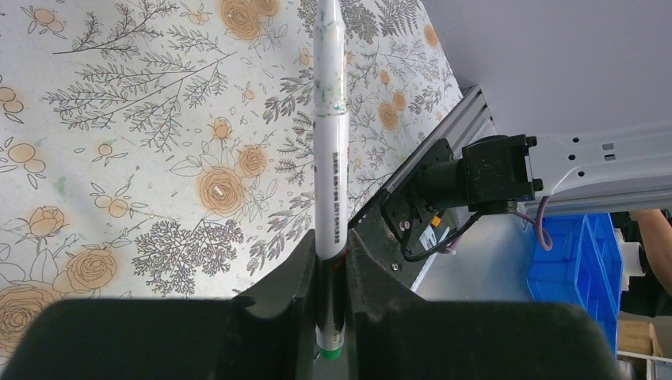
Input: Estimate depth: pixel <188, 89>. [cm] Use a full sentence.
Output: Pixel <188, 89> is at a depth of 28.3 centimetres.
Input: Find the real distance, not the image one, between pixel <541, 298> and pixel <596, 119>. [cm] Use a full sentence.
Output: distance from pixel <541, 298> to pixel <596, 119> is roughly 35.1 centimetres
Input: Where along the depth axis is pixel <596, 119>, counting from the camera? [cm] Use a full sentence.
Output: Pixel <596, 119> sits 59.7 centimetres from the camera.
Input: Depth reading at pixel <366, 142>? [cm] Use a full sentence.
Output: Pixel <366, 142> appears at a camera distance of 42.3 centimetres.
